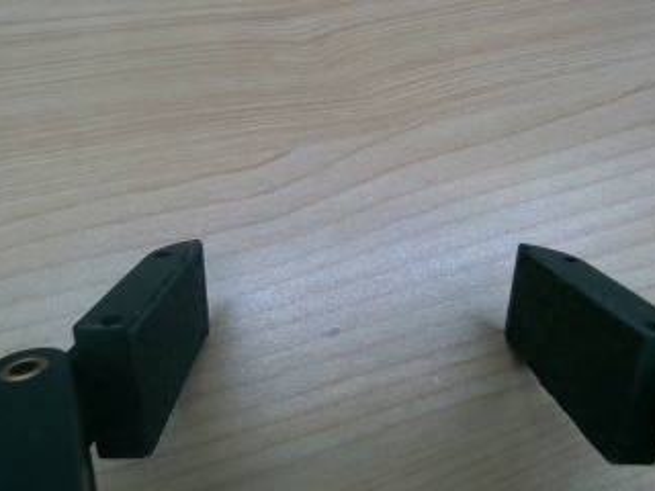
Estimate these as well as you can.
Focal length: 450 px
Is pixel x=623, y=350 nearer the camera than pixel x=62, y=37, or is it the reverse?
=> pixel x=623, y=350
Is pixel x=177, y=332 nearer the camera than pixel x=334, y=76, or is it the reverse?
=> pixel x=177, y=332
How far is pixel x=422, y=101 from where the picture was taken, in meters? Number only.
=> 0.148
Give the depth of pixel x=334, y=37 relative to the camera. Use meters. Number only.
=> 0.161
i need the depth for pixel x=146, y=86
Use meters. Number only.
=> 0.148
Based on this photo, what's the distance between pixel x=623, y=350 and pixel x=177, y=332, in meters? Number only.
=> 0.070
